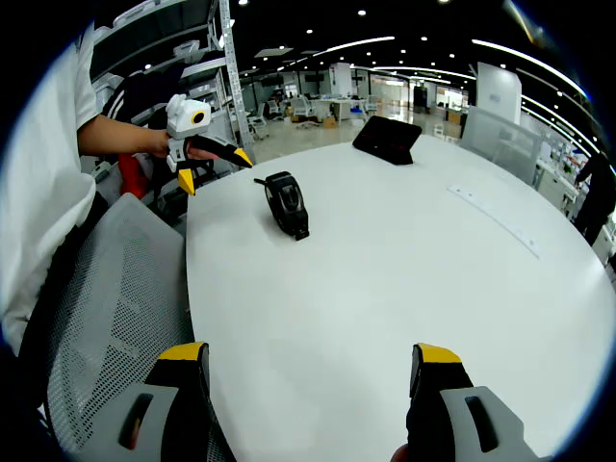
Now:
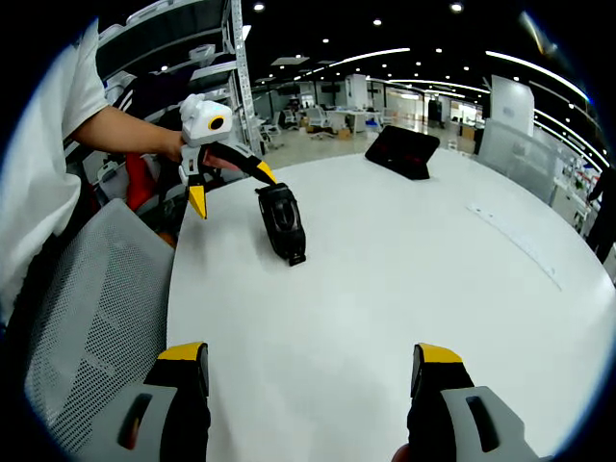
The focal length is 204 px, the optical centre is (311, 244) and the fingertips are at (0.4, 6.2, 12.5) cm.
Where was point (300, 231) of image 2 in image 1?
[304, 211]
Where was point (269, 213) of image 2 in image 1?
[276, 197]
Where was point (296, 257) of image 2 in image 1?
[302, 232]
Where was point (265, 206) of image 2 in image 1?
[272, 192]
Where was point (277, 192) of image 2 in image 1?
[282, 180]
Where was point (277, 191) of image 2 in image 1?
[282, 178]
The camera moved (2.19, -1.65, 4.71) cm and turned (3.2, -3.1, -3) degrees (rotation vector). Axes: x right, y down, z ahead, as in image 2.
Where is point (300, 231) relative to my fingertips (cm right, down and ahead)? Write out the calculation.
Match in image 1: (304, 211)
Lens distortion: small
With the camera's turn undone = (304, 211) rotated by (-3.2, 3.1, 3) degrees = (316, 223)
Disparity in x = 316 - 300 = 16 px
Pixels from centre = 316 - 311 = 5 px
Depth = (focal length * move right - pixels from centre * move ahead) / disparity = (204 * 2.19 - 5 * 4.71) / 16 = (446.76 - 23.55) / 16 = 423.21 / 16 = 26.5 cm
Right of the camera = (x - centre x) * depth / focal length = (300 - 311) * 26.5 / 204 = -1.4 cm
Down from the camera = (y - centre y) * depth / focal length = (231 - 244) * 26.5 / 204 = -1.7 cm
From the fingertips = (right, down, depth) - fingertips = (-1.4, -1.7, 26.5) - (0.4, 6.2, 12.5) = (-1.8, -7.9, 14.0) cm
Is that point where the fingertips would close? no
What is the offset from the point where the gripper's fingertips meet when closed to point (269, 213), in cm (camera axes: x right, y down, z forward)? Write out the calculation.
Match in image 1: (276, 197)
Lens distortion: small
With the camera's turn undone = (276, 197) rotated by (-3.2, 3.1, 3) degrees = (290, 208)
Disparity in x = 290 - 269 = 21 px
Pixels from centre = 290 - 311 = -21 px
Depth = (focal length * move right - pixels from centre * move ahead) / disparity = (204 * 2.19 - (-21) * 4.71) / 21 = (446.76 - (-98.91)) / 21 = 545.67 / 21 = 26.0 cm
Right of the camera ~ -5.6 cm
Down from the camera ~ -4.0 cm
From the fingertips = (right, down, depth) - fingertips = (-5.6, -4.0, 26.0) - (0.4, 6.2, 12.5) = (-6.0, -10.2, 13.5) cm
Is that point where the fingertips would close? no
